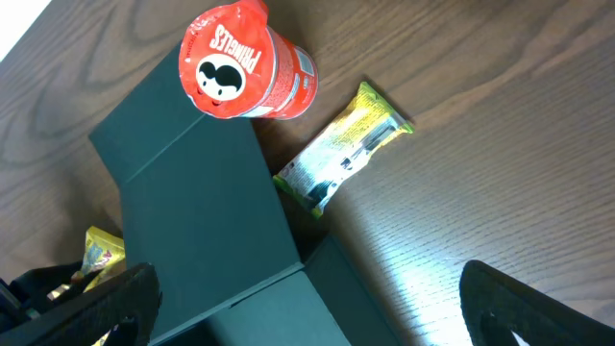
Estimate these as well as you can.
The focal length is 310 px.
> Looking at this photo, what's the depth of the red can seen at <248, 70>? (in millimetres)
197 mm
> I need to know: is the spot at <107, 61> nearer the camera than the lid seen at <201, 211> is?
no
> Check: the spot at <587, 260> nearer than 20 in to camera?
yes
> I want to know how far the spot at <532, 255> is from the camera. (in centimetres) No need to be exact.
25 cm
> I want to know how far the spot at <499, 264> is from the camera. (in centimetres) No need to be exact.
26 cm
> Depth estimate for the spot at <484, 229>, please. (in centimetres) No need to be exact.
26 cm
